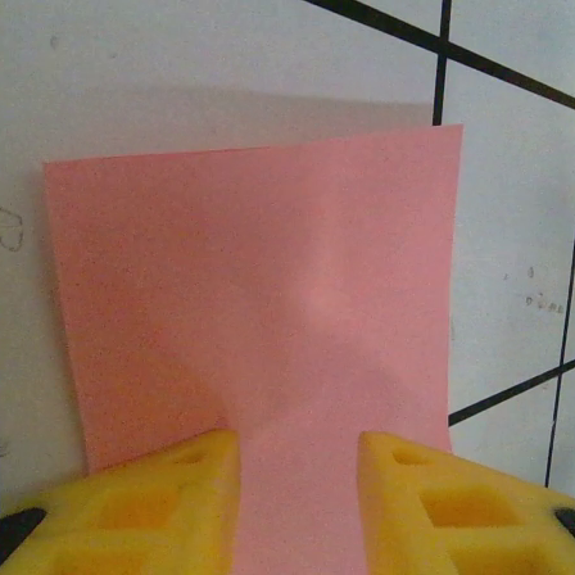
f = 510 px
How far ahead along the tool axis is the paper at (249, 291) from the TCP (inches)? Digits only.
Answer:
0.5
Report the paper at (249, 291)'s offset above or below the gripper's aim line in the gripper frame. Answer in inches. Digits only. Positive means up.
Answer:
1.1
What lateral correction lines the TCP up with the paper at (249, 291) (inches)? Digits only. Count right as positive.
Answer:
-0.3
